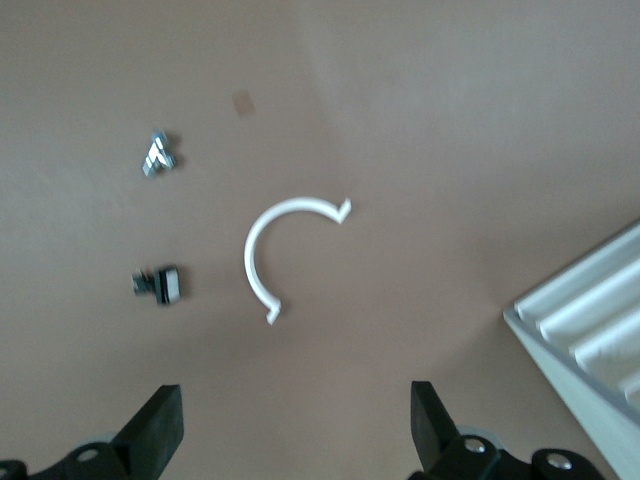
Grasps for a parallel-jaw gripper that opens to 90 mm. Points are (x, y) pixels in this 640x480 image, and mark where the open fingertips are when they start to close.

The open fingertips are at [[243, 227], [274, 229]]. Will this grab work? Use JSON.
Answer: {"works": true}

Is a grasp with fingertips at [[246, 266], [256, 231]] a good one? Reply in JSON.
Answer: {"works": false, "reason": "too_narrow"}

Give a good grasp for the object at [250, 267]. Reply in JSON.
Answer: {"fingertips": [[249, 221], [268, 234]]}

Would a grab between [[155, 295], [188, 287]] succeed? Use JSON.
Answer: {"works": true}

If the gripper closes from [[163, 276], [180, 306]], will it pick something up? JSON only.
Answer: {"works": false, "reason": "finger_hits_object"}

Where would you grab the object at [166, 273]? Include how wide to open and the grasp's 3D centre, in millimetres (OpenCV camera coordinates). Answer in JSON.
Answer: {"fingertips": [[170, 260], [171, 306]], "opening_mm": 67, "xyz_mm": [-214, 55, 543]}

